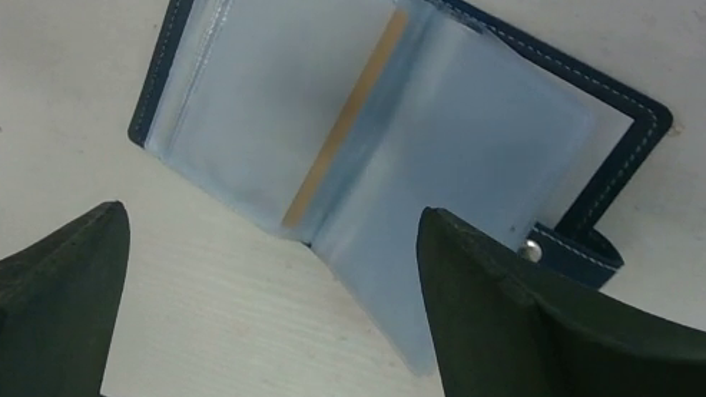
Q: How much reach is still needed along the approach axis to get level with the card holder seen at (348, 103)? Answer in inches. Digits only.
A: 2.2
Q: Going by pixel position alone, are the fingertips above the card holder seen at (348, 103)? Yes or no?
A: no
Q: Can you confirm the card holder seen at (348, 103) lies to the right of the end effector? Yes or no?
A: yes
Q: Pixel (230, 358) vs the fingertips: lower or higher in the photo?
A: lower
